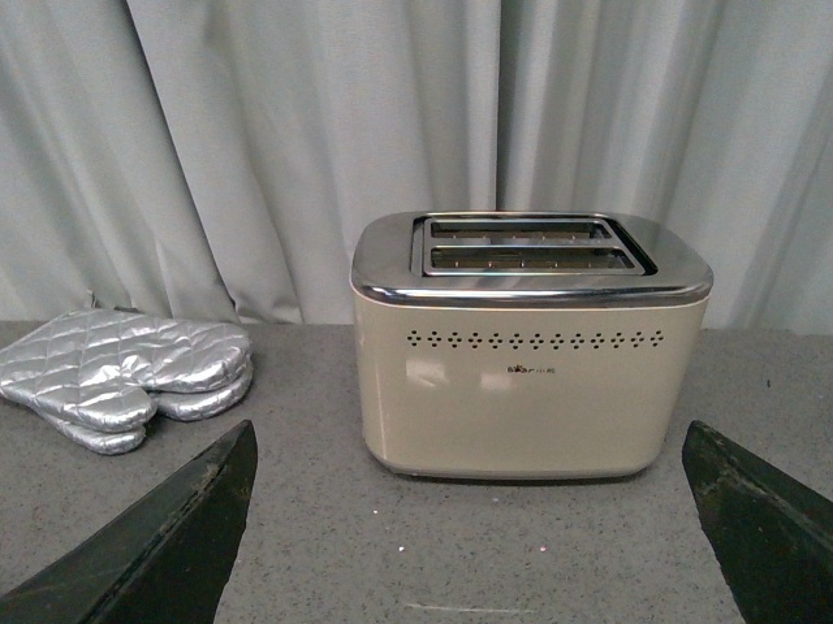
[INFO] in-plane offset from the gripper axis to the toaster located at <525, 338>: right: 0.06 m, down: 0.11 m
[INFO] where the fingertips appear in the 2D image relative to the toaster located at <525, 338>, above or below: below
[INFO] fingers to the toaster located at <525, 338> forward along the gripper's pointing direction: 0.21 m
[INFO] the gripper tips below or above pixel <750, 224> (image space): below
